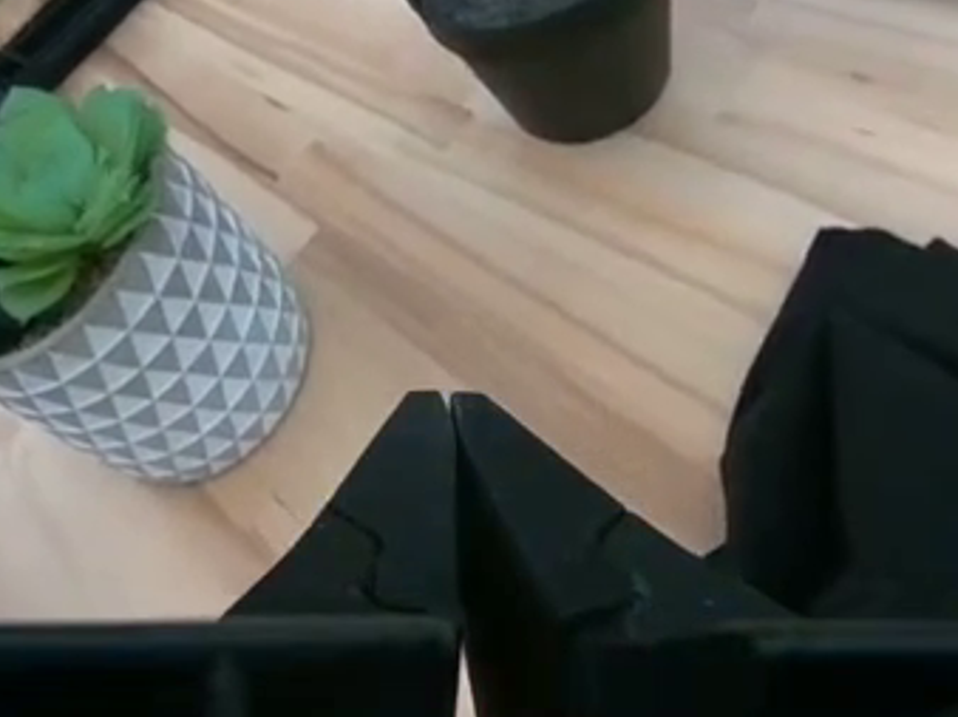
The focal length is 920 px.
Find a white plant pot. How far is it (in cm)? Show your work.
Location: (162, 375)
Edges: (65, 440), (264, 251)
Span in pixels = √((264 − 65)² + (440 − 251)²) = 274 px
Actual span ≈ 11.9 cm
Distance from the camera = focal length × actual span ÷ span in pixels = 920 × 11.9 ÷ 274 = 40.0 cm
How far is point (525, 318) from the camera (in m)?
0.409
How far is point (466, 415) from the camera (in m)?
0.098
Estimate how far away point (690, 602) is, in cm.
6.0
